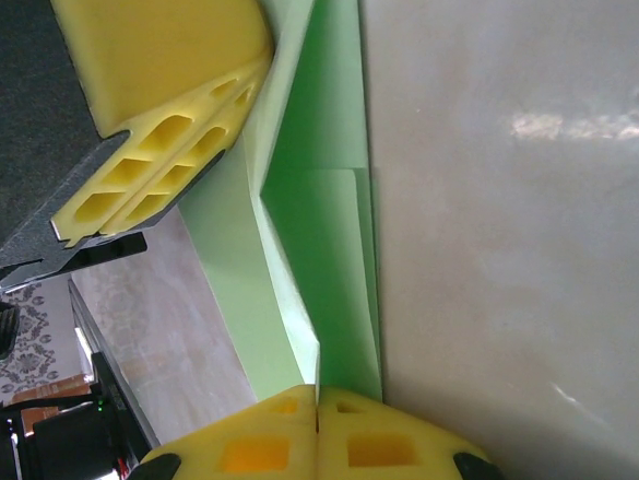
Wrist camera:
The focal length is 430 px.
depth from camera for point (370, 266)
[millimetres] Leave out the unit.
80
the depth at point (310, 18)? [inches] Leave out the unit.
3.2
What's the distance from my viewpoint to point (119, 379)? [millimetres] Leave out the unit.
367
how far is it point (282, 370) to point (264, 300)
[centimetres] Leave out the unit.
1.9
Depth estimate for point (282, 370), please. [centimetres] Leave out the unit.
11.6
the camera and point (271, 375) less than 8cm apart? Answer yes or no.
no
